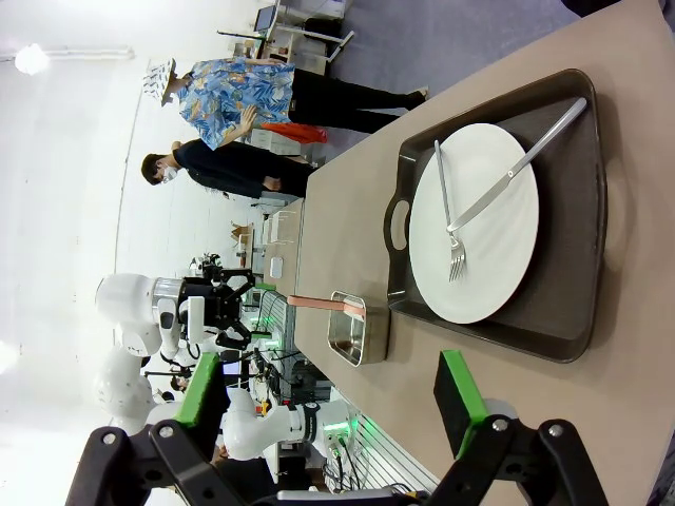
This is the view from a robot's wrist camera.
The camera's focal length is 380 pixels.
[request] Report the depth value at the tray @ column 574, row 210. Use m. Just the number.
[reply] 0.33
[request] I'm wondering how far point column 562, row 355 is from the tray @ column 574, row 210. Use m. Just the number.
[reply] 0.14
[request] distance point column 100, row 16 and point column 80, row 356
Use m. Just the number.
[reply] 4.26
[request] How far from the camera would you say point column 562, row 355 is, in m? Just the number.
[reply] 0.31
